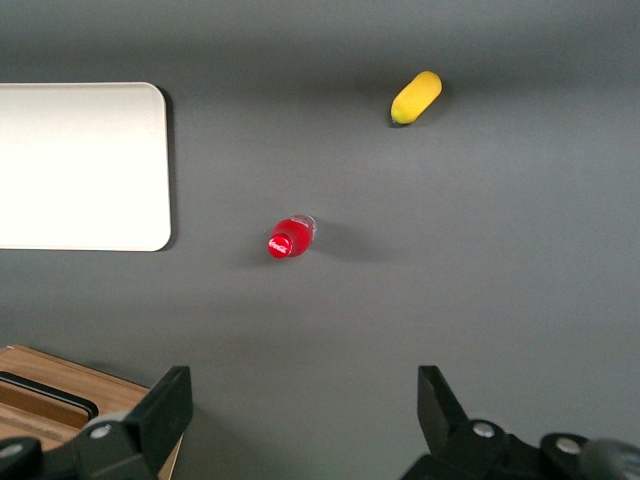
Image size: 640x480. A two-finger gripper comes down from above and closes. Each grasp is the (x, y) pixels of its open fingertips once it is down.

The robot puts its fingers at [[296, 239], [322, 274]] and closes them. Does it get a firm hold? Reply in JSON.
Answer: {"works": false, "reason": "finger_hits_object"}

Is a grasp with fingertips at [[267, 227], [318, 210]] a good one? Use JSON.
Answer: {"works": false, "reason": "slips"}

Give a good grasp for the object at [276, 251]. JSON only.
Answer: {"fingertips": [[273, 224], [303, 257]]}

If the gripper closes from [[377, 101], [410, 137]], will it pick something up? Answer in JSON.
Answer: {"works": false, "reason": "slips"}

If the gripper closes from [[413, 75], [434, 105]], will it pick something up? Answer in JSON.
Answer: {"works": true}

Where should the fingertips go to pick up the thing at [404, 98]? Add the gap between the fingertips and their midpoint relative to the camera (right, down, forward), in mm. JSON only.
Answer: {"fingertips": [[400, 84], [429, 115]], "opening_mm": 62, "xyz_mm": [134, -209, 571]}

